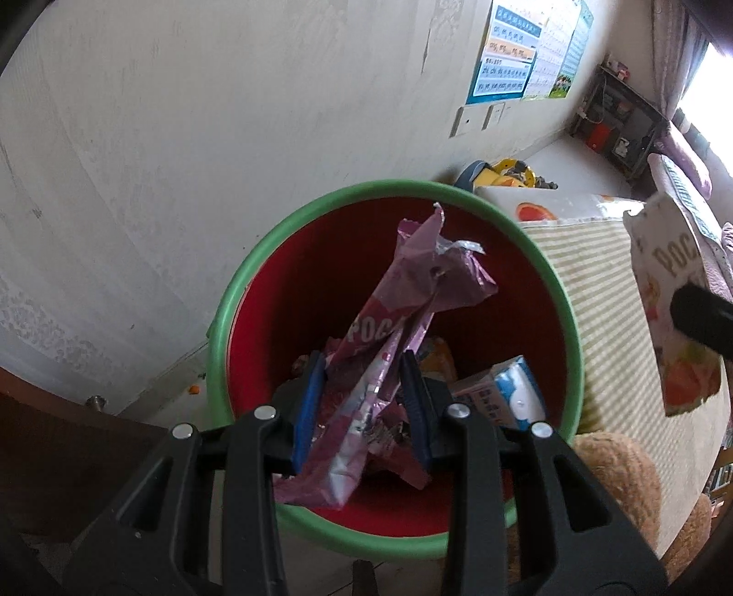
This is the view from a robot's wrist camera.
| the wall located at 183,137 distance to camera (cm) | 23.1 |
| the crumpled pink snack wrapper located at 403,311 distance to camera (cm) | 10.7 |
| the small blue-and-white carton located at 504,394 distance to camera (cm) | 14.6 |
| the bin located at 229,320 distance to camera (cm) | 15.3 |
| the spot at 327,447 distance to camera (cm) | 8.8 |
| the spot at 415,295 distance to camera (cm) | 10.4 |
